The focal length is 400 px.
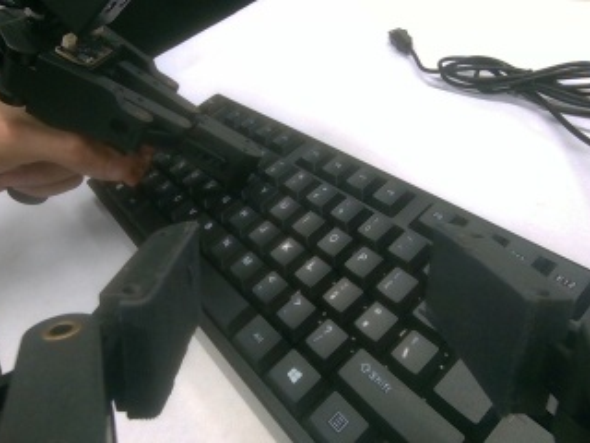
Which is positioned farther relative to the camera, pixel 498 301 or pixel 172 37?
pixel 172 37

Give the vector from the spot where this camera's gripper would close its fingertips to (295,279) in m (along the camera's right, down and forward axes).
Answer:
(-0.004, 0.021, 0.077)

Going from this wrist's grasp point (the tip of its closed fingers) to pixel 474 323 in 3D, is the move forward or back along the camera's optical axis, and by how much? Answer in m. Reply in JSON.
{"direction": "back", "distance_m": 0.029}

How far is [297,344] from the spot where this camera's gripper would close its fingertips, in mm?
73

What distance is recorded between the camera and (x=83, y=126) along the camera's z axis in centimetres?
19.3

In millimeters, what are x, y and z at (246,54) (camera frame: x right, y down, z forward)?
(-52, -177, 423)

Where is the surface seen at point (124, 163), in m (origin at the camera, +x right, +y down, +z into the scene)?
(-0.095, -0.032, 0.218)

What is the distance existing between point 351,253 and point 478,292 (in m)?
0.11

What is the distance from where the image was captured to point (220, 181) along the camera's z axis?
239 mm

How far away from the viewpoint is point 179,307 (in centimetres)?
7.9

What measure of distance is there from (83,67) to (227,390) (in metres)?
0.17

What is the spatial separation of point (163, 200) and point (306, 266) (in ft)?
0.37

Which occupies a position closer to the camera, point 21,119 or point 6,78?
point 6,78

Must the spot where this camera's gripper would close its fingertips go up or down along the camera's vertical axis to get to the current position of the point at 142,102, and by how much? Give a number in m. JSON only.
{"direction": "up", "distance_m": 0.068}

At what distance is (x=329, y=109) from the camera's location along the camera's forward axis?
0.32 meters

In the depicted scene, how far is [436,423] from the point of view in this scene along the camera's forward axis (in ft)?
0.45

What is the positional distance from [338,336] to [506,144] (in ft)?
0.55

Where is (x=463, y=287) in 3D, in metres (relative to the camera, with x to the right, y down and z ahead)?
(0.036, 0.014, 0.087)

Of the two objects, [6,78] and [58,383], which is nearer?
[58,383]

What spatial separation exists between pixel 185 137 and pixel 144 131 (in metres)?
0.03

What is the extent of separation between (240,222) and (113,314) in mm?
155

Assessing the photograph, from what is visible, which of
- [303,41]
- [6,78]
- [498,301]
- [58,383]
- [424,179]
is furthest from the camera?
[303,41]

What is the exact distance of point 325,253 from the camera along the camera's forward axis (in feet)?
0.64

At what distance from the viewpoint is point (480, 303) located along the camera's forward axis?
82 mm

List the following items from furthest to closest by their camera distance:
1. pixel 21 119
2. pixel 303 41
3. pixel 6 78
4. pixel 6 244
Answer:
pixel 303 41 > pixel 6 244 > pixel 21 119 > pixel 6 78

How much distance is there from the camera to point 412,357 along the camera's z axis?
0.15 m

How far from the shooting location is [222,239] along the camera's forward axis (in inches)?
8.55
